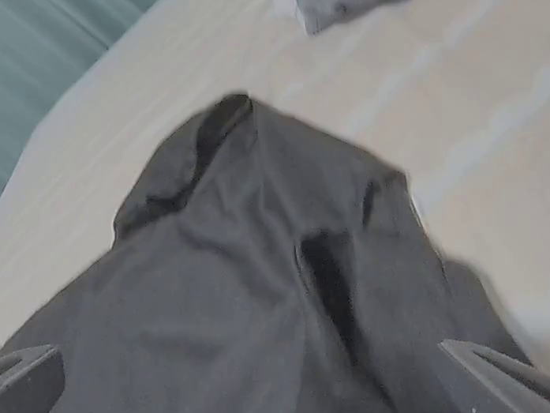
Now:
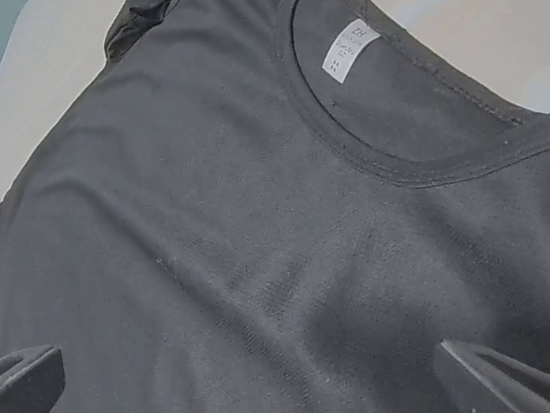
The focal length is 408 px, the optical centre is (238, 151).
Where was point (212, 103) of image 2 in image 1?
[251, 376]
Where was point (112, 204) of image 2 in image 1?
out of view
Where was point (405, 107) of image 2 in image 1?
out of view
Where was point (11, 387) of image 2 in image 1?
on the gripper
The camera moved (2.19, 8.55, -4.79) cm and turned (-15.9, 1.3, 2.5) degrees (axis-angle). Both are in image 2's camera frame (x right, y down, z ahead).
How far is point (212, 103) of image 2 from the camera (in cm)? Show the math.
Match in image 1: (251, 376)
Lens distortion: too large to triangulate
Depth ≈ 25.6 cm
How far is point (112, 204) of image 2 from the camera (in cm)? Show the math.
Match in image 1: out of view, so can't triangulate
Depth ≈ 29.1 cm
